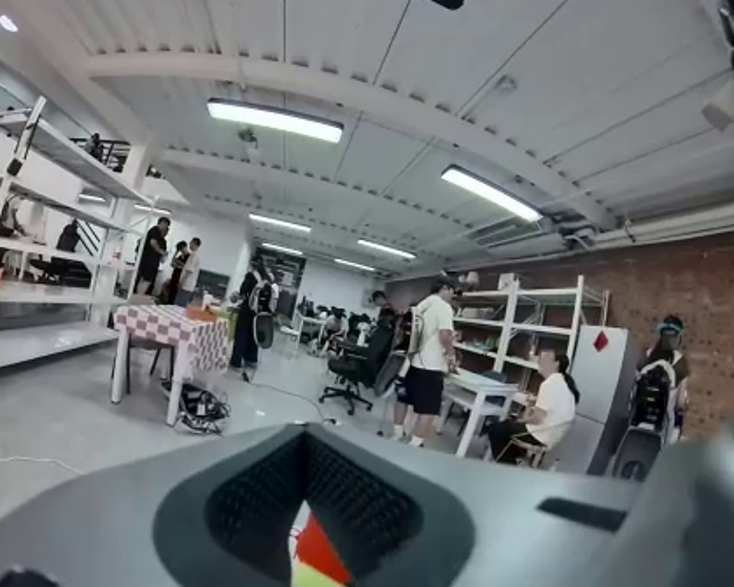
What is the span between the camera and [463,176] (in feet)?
7.309

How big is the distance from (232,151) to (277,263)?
2.169 m

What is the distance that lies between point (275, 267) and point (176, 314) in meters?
3.076

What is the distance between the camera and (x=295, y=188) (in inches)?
145.32

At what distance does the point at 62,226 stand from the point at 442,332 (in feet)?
18.261

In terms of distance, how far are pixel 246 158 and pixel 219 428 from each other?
3290 mm

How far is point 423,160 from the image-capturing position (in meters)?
2.718

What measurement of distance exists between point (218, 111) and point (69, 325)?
273.1 cm

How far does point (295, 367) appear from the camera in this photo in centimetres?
386.4

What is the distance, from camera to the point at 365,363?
301.8 centimetres

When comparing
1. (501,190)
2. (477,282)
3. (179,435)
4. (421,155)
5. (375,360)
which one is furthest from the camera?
(477,282)

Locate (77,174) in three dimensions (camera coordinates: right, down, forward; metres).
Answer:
(-2.717, -1.232, 1.469)

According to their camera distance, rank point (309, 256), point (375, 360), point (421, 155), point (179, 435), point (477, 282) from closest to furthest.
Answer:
point (179, 435), point (421, 155), point (375, 360), point (477, 282), point (309, 256)

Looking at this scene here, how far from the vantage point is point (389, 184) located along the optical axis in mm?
3374

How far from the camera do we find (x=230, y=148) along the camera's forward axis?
283.0cm

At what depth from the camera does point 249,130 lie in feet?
6.628

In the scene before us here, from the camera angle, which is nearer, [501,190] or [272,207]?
[501,190]

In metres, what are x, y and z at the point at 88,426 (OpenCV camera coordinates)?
(-1.595, 0.822, 0.907)

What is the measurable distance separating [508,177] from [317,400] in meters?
3.193

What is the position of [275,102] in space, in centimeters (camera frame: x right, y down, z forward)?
(-75.2, -178.7, 202.9)

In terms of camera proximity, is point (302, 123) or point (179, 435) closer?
point (179, 435)

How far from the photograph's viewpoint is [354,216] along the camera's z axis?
14.917 feet

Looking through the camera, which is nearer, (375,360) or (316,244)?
(375,360)
